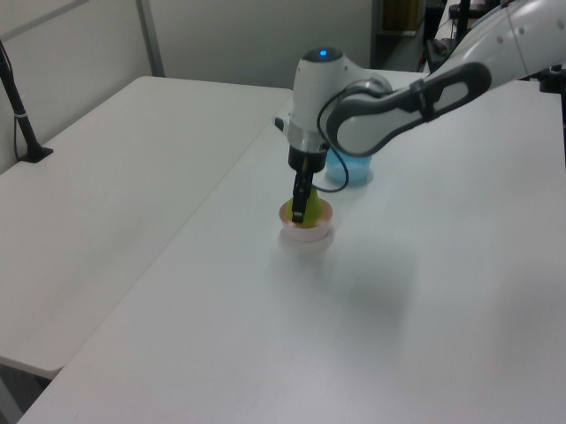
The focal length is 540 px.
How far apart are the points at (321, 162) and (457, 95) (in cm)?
30.1
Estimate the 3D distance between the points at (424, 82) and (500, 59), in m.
0.112
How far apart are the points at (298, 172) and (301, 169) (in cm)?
1.0
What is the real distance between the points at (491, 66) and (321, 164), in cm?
35.4
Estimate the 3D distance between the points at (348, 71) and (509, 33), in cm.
25.5
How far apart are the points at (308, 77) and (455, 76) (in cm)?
24.1
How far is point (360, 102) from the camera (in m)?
0.852
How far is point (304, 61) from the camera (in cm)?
90.9
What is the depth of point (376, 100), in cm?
85.0
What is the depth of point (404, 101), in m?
0.823
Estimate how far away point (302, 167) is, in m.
1.026
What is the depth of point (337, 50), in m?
0.917
